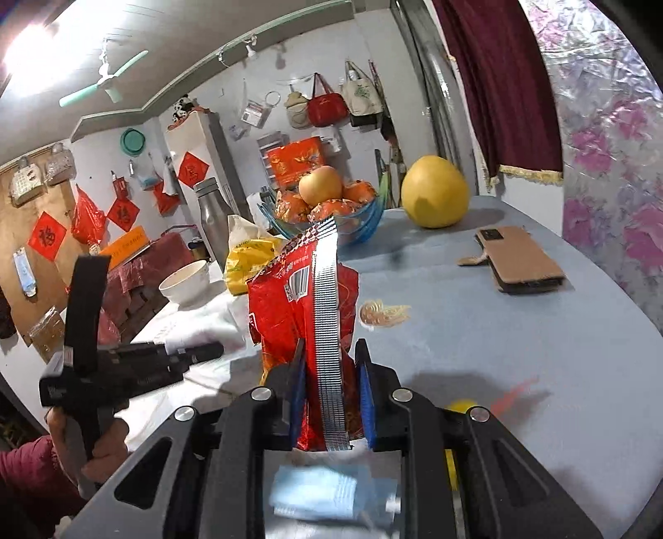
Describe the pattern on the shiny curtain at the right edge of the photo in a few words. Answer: Pink and purple floral pattern
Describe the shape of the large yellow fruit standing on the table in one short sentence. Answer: It is round and narrows slightly toward the top.
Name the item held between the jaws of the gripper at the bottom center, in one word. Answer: Packet
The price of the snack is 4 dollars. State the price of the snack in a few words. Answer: 4 dollars
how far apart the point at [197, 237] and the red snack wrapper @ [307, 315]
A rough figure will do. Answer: 290 centimetres
